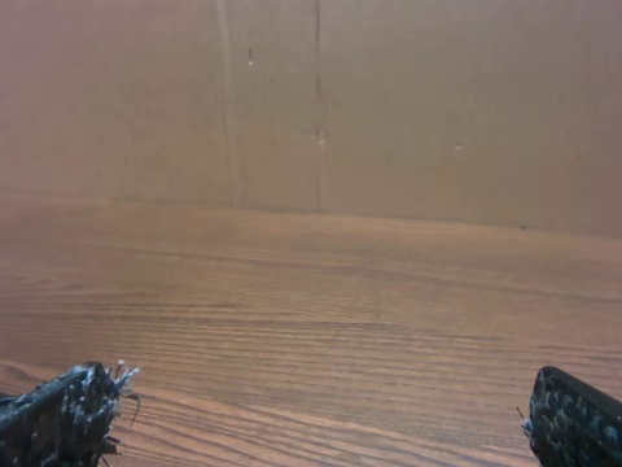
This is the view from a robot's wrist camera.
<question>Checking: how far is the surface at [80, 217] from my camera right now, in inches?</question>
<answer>26.7in.</answer>
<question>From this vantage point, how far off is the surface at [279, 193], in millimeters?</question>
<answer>663mm.</answer>
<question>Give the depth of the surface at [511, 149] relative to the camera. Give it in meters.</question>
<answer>0.548m.</answer>
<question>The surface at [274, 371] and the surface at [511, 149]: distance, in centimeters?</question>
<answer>42.1cm.</answer>
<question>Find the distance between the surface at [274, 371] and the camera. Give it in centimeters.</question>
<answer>35.4cm.</answer>
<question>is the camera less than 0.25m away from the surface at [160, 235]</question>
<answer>No.</answer>
